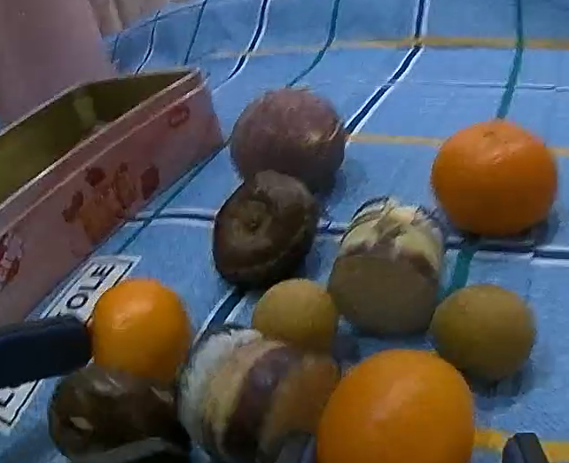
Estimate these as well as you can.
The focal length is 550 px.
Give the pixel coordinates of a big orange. <398, 437>
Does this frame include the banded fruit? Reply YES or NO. YES
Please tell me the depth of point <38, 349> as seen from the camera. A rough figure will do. 15 cm
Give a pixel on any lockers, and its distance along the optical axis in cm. no lockers in view
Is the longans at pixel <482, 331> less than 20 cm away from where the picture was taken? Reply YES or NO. YES
